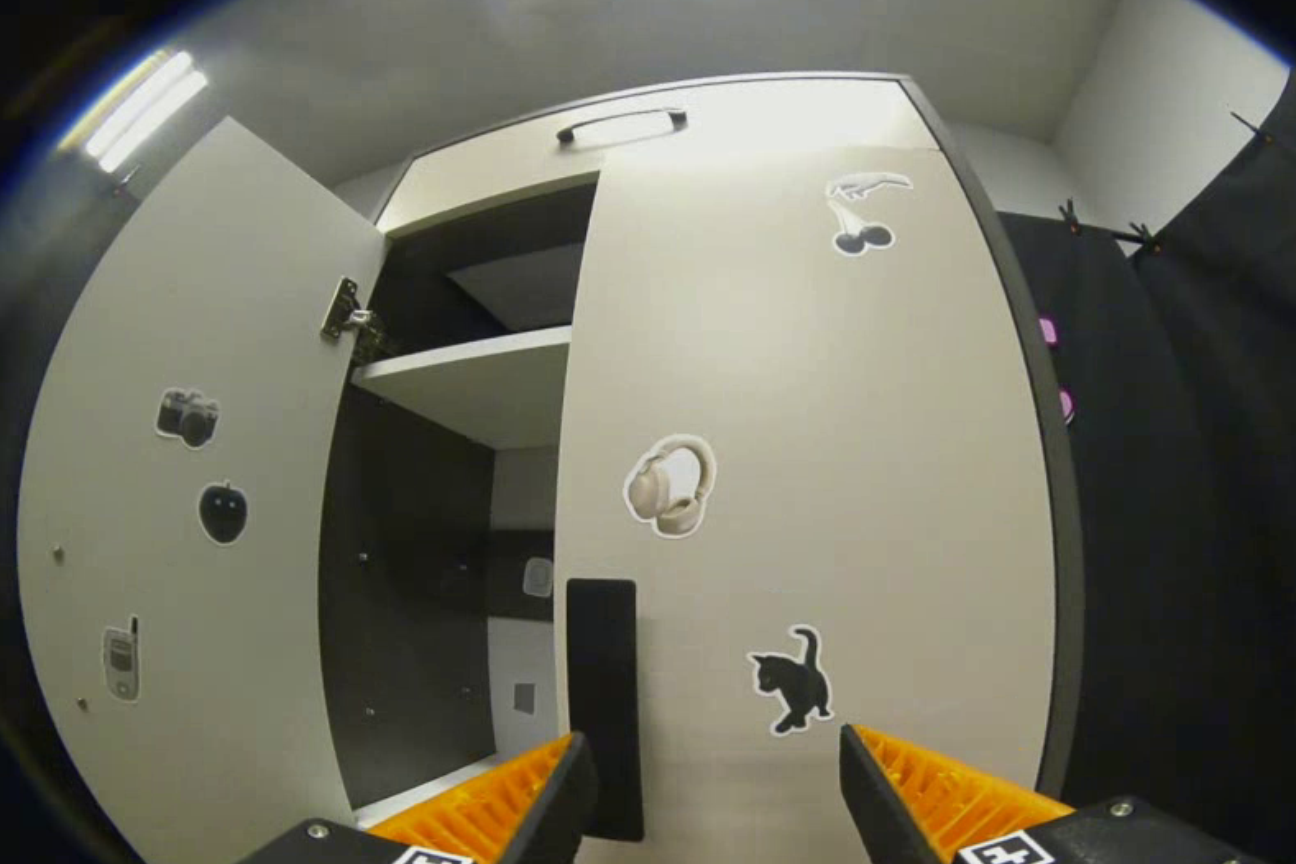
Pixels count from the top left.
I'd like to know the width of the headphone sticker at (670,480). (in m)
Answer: For the headphone sticker at (670,480), the width is 0.041 metres.
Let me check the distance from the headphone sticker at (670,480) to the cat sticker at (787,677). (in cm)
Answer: A straight line from the headphone sticker at (670,480) to the cat sticker at (787,677) would be 12.0 centimetres long.
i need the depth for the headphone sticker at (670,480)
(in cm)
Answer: Seen from the camera, the headphone sticker at (670,480) lies at a depth of 25.3 centimetres.
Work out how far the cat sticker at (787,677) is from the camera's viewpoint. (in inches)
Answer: The z-distance from the camera to the cat sticker at (787,677) is 8.8 inches.
